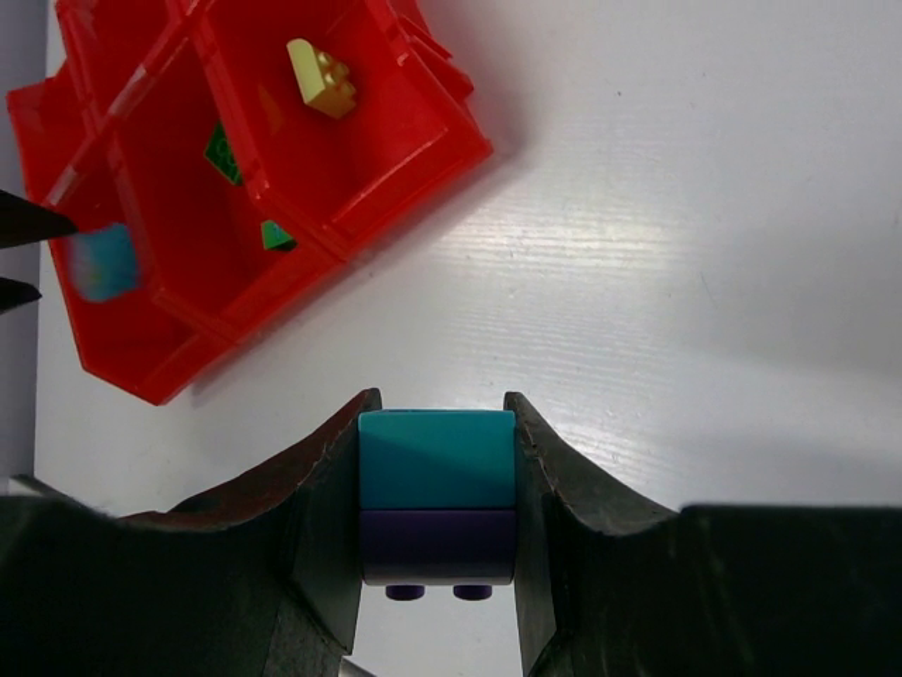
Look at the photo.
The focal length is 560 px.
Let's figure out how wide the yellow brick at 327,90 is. 3.4 cm.
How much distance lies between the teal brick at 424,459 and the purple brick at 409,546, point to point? 1.7 cm.
